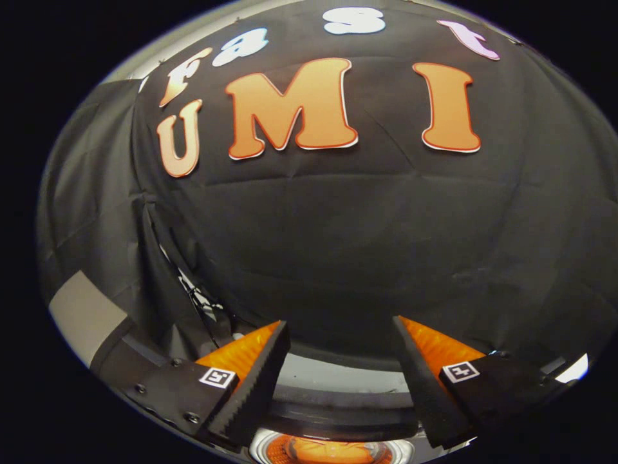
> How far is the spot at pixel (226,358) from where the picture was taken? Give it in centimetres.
8.9 cm
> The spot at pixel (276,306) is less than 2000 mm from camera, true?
Yes
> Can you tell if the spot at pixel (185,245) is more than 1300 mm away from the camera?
No
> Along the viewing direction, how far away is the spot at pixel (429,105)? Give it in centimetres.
35.6 cm
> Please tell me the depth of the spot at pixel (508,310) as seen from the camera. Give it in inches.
18.3 in
